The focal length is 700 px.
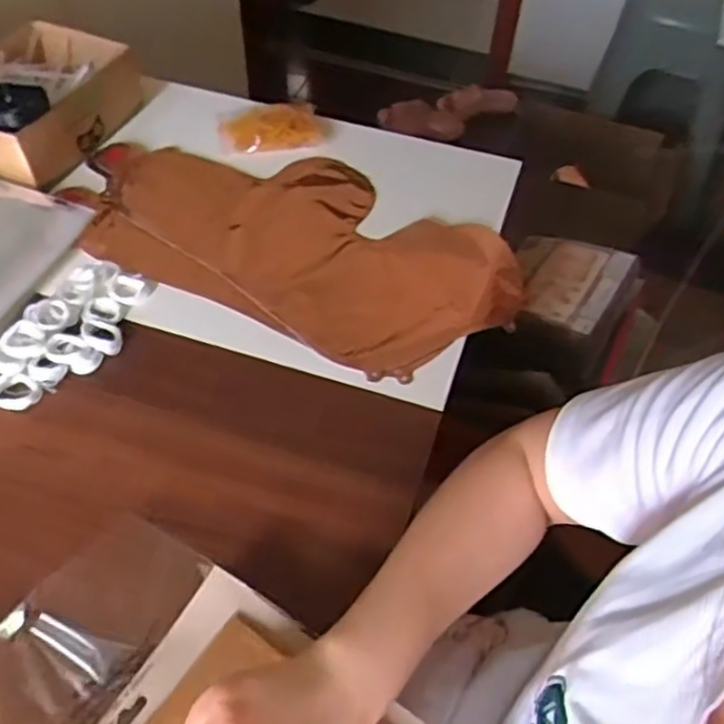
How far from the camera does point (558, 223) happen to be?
1611 millimetres

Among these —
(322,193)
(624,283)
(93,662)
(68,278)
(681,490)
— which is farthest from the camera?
(624,283)

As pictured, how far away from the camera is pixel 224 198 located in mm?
720

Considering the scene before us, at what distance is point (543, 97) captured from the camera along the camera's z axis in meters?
2.380

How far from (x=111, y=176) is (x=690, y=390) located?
595 mm

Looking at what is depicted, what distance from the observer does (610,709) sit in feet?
0.971

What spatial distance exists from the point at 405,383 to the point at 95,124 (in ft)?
1.449

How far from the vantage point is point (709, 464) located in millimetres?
313

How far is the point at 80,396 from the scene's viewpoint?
1.816 feet

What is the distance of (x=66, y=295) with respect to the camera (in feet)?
1.978

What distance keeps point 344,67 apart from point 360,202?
2.158m

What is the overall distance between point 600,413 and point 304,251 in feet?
1.202

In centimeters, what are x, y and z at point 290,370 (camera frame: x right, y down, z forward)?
(-5.9, 0.7, 58.3)

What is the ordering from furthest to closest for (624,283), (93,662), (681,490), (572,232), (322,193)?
(572,232) > (624,283) > (322,193) > (93,662) > (681,490)

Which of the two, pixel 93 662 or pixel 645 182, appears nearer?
pixel 93 662

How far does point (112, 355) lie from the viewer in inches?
22.74

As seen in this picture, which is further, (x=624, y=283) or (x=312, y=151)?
(x=624, y=283)

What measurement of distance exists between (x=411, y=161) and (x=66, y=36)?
1.288ft

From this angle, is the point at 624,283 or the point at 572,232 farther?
the point at 572,232

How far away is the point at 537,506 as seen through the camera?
44.8 cm

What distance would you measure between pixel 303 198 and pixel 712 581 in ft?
1.776

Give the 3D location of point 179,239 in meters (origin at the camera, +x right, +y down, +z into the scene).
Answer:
(-0.177, -0.119, 0.678)

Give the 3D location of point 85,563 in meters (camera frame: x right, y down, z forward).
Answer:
(-0.188, 0.137, 0.478)
